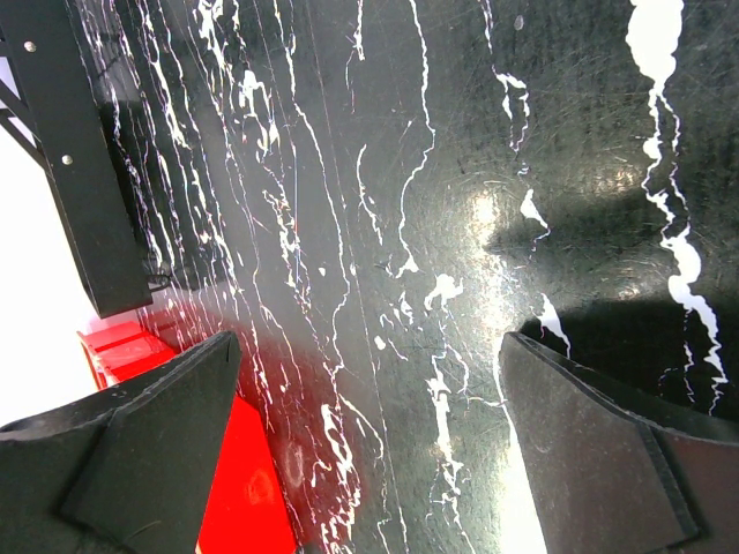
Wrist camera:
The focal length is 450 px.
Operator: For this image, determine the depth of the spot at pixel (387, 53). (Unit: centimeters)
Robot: 15.5 cm from the camera.
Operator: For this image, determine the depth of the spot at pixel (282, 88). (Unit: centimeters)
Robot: 20.9 cm from the camera.
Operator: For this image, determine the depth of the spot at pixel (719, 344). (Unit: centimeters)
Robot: 10.3 cm from the camera.
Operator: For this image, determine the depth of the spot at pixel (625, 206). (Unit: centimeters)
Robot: 11.1 cm from the camera.
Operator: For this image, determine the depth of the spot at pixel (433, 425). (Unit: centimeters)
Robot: 19.6 cm from the camera.
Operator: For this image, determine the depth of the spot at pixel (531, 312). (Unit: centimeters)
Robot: 14.1 cm from the camera.
